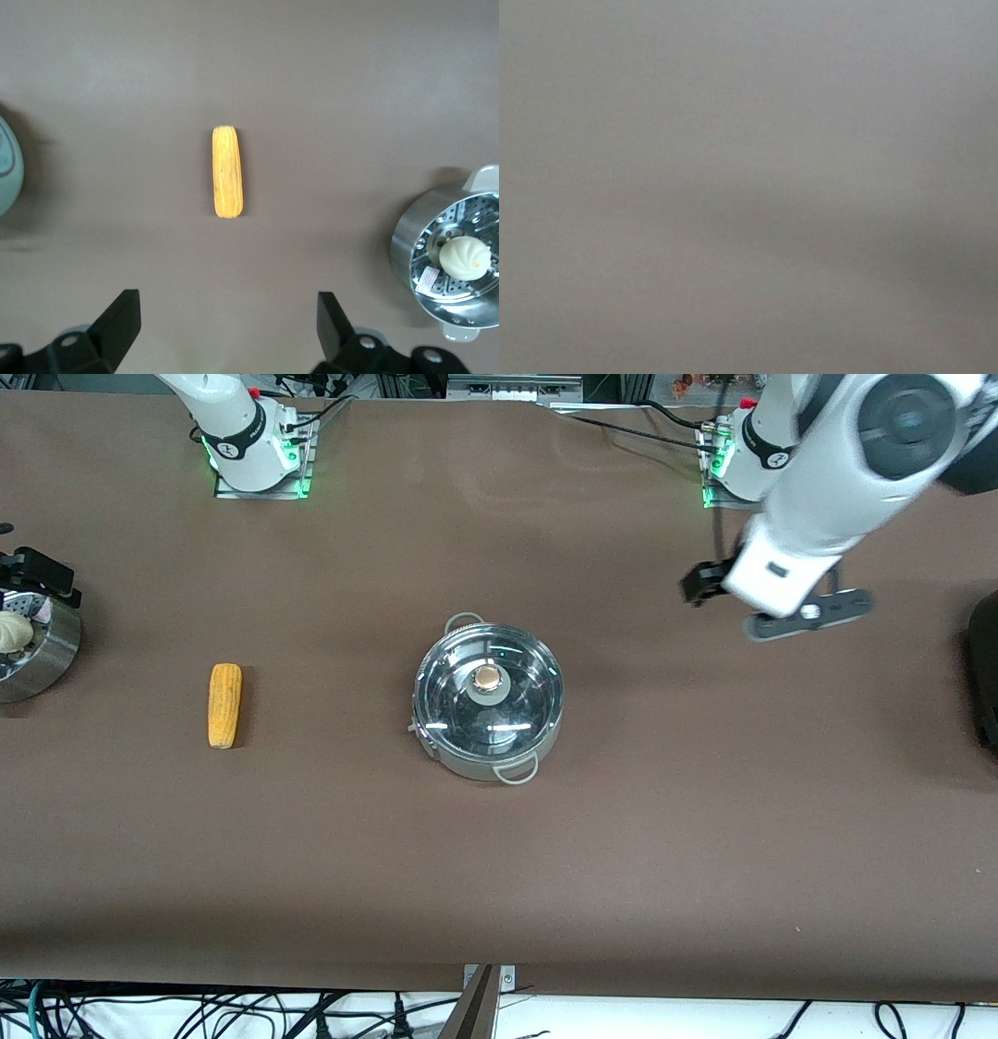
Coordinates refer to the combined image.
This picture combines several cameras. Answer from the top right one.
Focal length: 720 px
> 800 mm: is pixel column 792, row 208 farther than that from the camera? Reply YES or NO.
NO
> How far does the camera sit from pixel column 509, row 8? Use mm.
approximately 515 mm
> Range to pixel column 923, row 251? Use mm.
approximately 503 mm
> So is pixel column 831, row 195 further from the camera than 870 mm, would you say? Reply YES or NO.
NO
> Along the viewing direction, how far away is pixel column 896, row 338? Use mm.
approximately 519 mm
